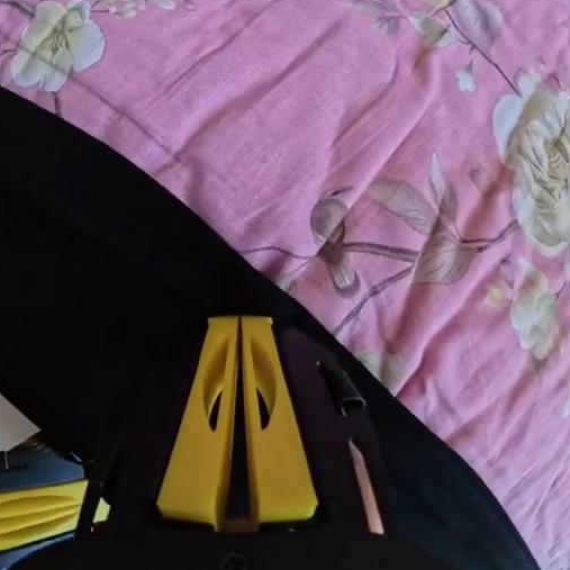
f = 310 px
Compute the depth of the spot at pixel column 469, row 130 in camera coordinates. Round it.
Answer: 7 inches
From the camera's point of view, which is nearer: the spot at pixel column 90, row 407 or the spot at pixel column 430, row 161?
Answer: The spot at pixel column 90, row 407
How far off is the spot at pixel column 336, row 147 from whoever took this picture? Round it.
Answer: 7 inches
Compute the norm of the vector from the spot at pixel column 469, row 130 to the spot at pixel column 404, row 227. Round it.
Answer: 4 inches
Depth estimate for the spot at pixel column 269, row 222, please. Round it.
Answer: 6 inches
In this image, is the spot at pixel column 343, row 144 over 4 inches away from the camera? Write 1 for yes and 0 for no.
Answer: 1
